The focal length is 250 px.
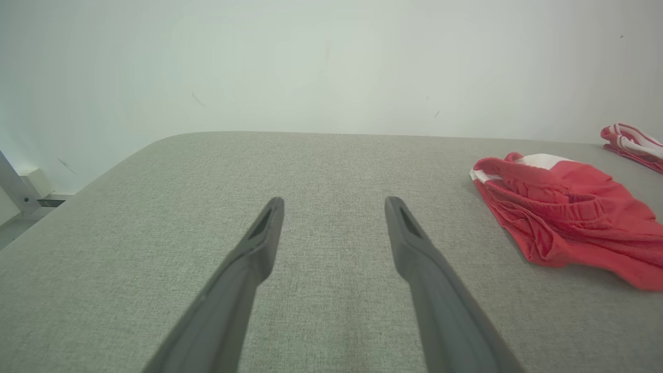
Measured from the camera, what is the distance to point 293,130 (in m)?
0.661

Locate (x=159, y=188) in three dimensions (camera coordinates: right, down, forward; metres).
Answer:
(-0.216, -0.013, 0.311)

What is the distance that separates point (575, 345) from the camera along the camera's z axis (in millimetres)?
170

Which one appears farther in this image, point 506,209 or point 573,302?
point 506,209

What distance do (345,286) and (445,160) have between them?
0.261 metres

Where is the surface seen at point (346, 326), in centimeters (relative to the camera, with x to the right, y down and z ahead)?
(1.1, 9.3, 18.2)

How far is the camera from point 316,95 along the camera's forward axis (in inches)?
24.34

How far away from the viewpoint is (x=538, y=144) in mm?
458

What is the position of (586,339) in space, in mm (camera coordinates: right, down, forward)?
(189, 104, 173)

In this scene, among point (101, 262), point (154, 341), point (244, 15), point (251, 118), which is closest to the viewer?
point (154, 341)

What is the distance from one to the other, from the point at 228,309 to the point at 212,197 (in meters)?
0.255

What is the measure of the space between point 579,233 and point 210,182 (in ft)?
1.257

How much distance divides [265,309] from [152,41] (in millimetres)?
677

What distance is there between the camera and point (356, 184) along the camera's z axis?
0.309 metres

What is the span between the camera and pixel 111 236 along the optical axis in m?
0.245

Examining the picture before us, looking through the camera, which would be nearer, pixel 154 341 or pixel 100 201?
pixel 154 341

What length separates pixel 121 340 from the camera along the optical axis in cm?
17.0

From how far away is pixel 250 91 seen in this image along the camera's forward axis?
613 mm

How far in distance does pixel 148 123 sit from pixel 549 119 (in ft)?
3.467

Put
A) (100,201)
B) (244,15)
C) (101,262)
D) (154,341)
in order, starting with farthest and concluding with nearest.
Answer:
(244,15) → (100,201) → (101,262) → (154,341)

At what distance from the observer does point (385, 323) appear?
0.183 m

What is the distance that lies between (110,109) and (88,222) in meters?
0.546

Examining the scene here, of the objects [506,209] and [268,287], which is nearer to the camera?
[268,287]
